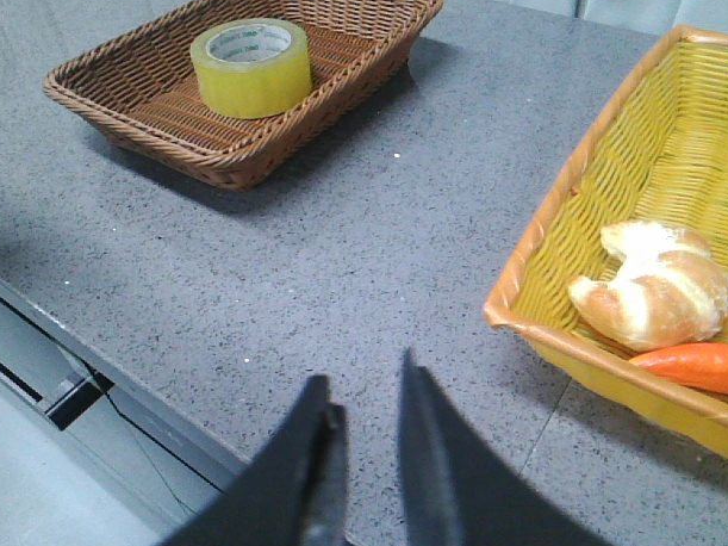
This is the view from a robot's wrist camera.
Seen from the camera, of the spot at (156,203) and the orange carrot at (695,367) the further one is the spot at (156,203).
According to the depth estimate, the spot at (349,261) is 17 in from the camera.
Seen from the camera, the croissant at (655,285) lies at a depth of 13 in.
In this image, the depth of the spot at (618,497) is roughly 12 in.
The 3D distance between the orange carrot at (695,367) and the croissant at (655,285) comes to 2 in.
